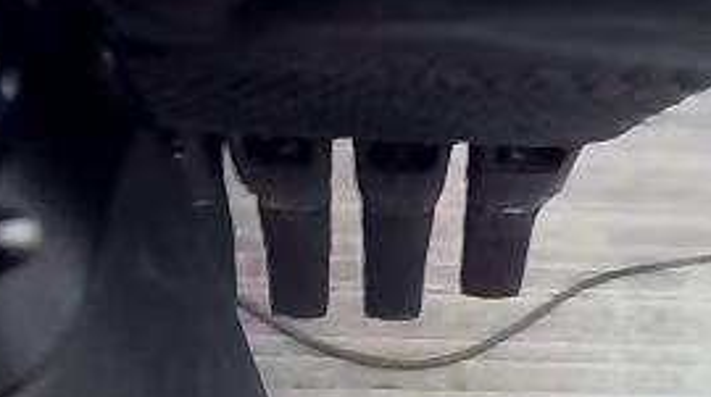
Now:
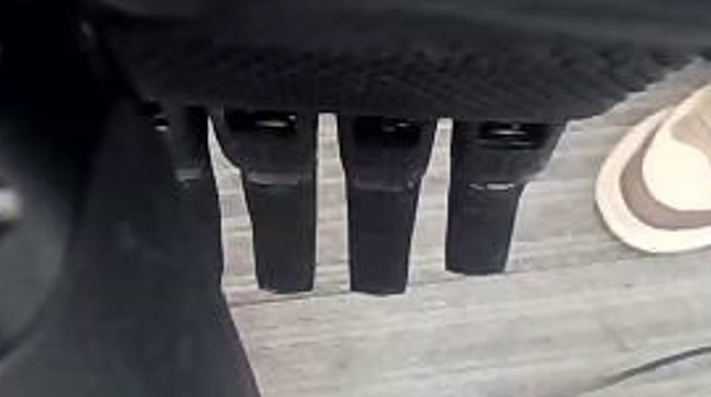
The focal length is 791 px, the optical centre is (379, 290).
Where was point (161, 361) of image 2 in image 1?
on the gripper
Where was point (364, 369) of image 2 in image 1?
hidden
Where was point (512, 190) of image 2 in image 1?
on the gripper
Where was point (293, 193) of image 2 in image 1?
on the gripper
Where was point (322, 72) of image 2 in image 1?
on the gripper
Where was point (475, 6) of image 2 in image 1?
on the gripper
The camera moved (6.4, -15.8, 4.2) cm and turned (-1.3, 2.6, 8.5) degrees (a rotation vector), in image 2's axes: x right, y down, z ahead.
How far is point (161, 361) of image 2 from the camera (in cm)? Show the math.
Match in image 1: it moves with the camera, so can't triangulate
Depth by eye: about 5.9 cm
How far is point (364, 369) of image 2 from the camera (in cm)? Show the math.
Match in image 1: hidden, so can't triangulate
Depth by eye: about 60.0 cm
